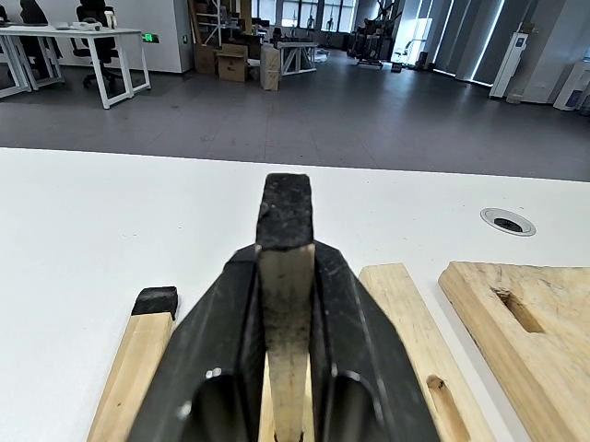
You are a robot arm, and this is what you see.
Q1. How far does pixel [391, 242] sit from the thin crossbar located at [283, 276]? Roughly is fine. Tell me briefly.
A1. Roughly 21cm.

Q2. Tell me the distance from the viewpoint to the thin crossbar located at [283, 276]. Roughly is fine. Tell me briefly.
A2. Depth: 7cm.

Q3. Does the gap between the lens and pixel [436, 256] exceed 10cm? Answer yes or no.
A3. yes

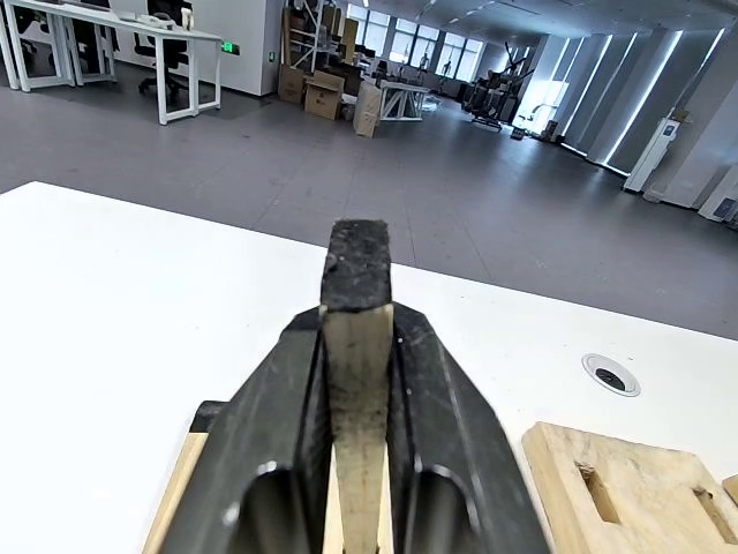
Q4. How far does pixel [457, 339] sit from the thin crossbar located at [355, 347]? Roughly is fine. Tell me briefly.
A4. Roughly 31cm.

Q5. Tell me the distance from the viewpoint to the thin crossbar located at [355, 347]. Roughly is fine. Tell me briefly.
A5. Depth: 7cm.

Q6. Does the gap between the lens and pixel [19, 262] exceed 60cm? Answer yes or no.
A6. no

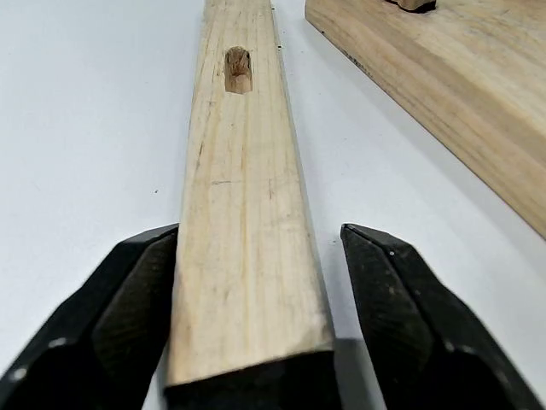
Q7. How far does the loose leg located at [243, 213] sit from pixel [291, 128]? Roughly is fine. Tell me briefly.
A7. Roughly 4cm.

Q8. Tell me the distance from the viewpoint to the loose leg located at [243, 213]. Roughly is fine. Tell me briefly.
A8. Depth: 8cm.

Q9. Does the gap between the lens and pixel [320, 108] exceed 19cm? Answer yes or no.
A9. no

